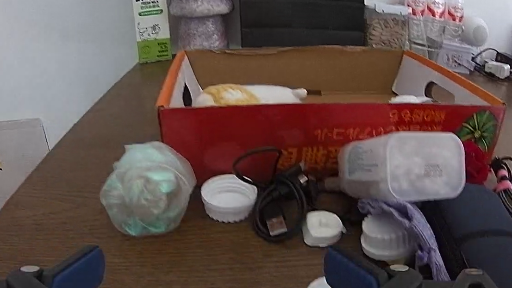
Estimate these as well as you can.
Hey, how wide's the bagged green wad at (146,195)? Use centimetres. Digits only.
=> 5.8
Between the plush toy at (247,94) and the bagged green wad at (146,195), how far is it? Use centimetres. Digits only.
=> 15.3
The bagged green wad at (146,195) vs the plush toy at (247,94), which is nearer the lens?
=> bagged green wad
